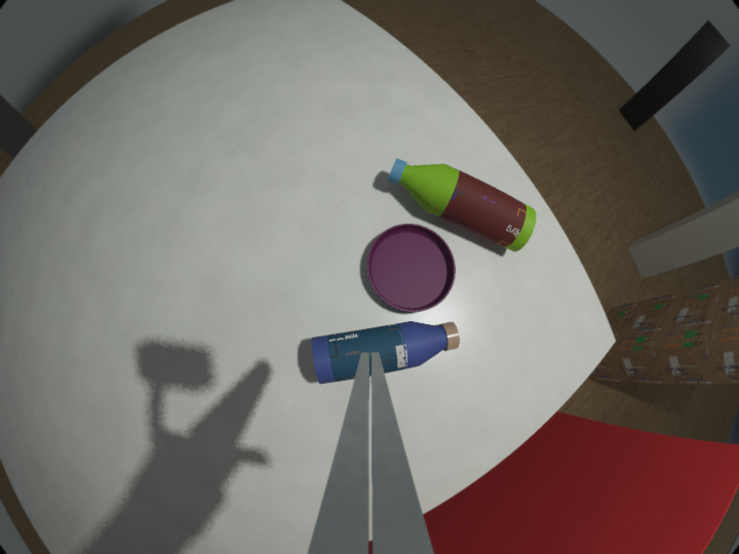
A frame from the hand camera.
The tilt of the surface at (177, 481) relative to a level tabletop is 0 deg.
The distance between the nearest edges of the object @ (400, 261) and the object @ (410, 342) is 1.1 centimeters.
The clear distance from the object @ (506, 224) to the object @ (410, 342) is 11.0 centimeters.
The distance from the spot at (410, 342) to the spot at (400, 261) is 10.1 centimeters.
